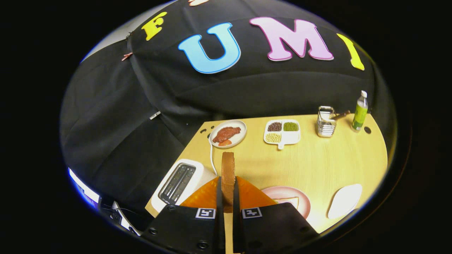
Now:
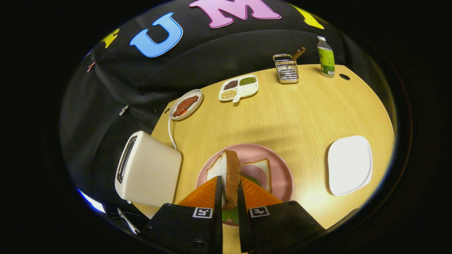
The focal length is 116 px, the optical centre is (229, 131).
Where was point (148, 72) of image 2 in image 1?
[192, 87]
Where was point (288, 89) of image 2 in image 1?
[322, 142]
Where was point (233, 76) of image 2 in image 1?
[276, 115]
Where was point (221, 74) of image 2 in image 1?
[265, 109]
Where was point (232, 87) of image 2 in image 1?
[277, 130]
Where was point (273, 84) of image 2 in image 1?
[311, 134]
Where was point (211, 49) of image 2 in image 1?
[263, 83]
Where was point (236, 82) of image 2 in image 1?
[279, 124]
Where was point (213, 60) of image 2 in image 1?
[262, 94]
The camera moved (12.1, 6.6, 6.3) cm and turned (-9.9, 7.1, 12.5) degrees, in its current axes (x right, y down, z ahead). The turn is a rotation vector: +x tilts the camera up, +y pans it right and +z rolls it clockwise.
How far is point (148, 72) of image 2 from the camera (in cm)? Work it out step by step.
In image 1: (192, 87)
Lens distortion: too large to triangulate
Estimated depth ≈ 50.2 cm
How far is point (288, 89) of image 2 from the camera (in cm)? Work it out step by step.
In image 1: (322, 142)
Lens distortion: too large to triangulate
Estimated depth ≈ 32.1 cm
